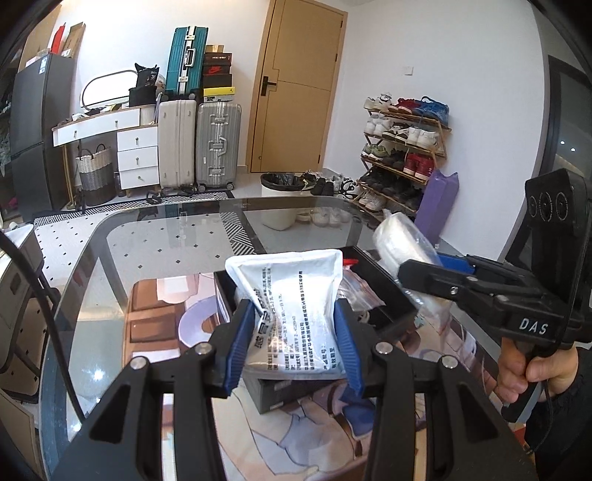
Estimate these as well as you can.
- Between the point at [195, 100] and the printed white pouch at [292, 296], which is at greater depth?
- The point at [195, 100].
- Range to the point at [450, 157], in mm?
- 1255 mm.
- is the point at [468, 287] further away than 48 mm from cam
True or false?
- True.
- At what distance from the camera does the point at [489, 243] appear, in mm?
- 1098 mm.
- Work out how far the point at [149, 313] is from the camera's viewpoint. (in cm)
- 22.4 cm.
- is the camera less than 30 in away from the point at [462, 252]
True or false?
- False.
